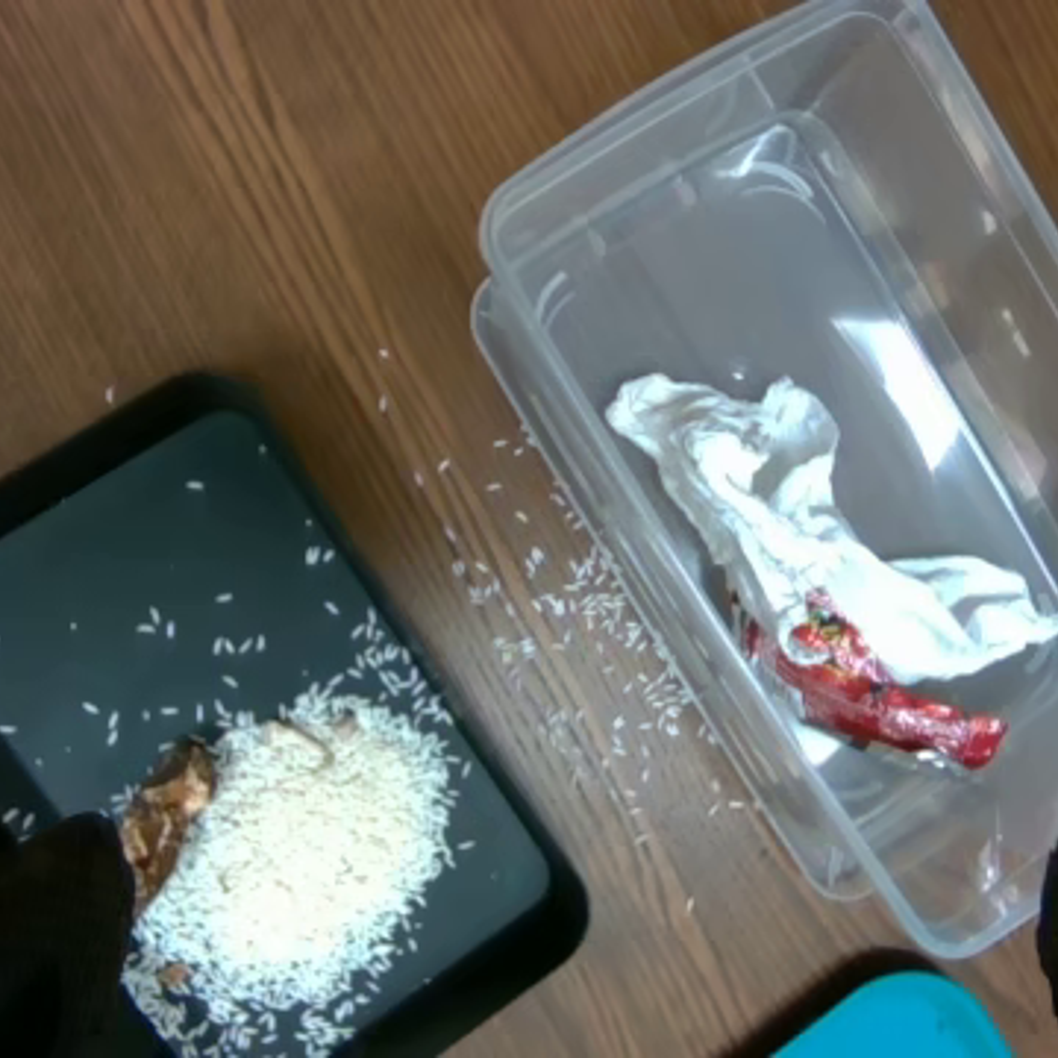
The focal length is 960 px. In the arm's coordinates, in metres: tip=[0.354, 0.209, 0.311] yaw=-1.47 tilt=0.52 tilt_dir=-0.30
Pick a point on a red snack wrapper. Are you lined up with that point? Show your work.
Red snack wrapper: pixel (865, 706)
Going straight down, the gripper lands at: (426, 624)
Gap right in the picture: about 0.180 m
Gap up in the picture: about -0.032 m
Picture right, in the arm's axes = (cos(yaw), sin(yaw)) = (cos(-1.47), sin(-1.47)) = (0.101, -0.995)
Picture up, in the arm's axes = (-sin(yaw), cos(yaw)) = (0.995, 0.101)
Move = gap right * picture right + gap up * picture up = 0.180 * (0.101, -0.995) + (-0.032) * (0.995, 0.101) = (-0.014, -0.182) m
Goal = tip + move = (0.354, 0.209) + (-0.014, -0.182) = (0.340, 0.027) m
Length of the move = sqrt((-0.014)^2 + (-0.182)^2) = 0.183 m
Lined up (within 0.02 m)? 0.183 >= 0.02, so no
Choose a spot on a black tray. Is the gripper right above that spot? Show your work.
Black tray: pixel (166, 515)
Going straight down, the gripper lands at: (426, 624)
Gap right in the picture: about -0.105 m
Gap up in the picture: about 0.045 m
Picture right, in the arm's axes = (cos(yaw), sin(yaw)) = (cos(-1.47), sin(-1.47)) = (0.101, -0.995)
Picture up, in the arm's axes = (-sin(yaw), cos(yaw)) = (0.995, 0.101)
Move = gap right * picture right + gap up * picture up = -0.105 * (0.101, -0.995) + 0.045 * (0.995, 0.101) = (0.034, 0.109) m
Goal = tip + move = (0.354, 0.209) + (0.034, 0.109) = (0.388, 0.318) m
Length of the move = sqrt(0.034^2 + 0.109^2) = 0.114 m
Lined up (within 0.02 m)? 0.114 >= 0.02, so no
